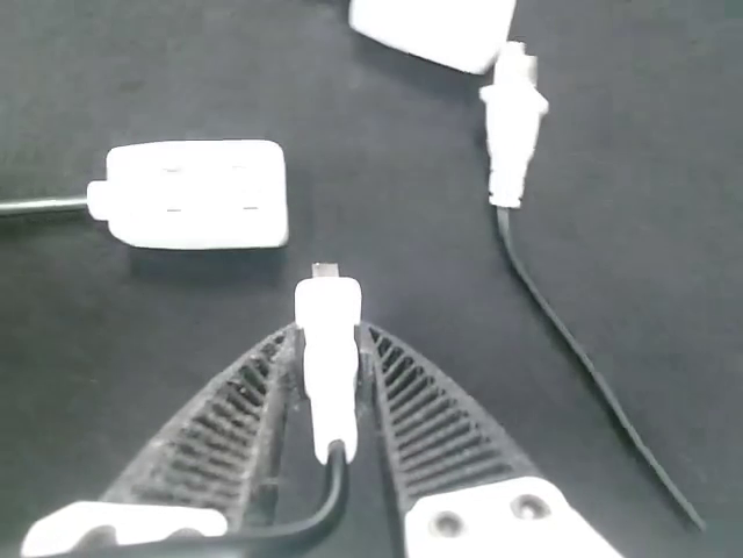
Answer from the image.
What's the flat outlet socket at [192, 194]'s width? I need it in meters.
0.032 m.
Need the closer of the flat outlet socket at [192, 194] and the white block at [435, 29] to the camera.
The flat outlet socket.
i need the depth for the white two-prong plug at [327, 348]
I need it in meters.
0.123 m.
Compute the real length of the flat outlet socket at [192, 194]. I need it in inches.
2.3 in.
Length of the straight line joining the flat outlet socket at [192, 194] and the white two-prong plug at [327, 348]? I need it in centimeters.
6.6 cm.
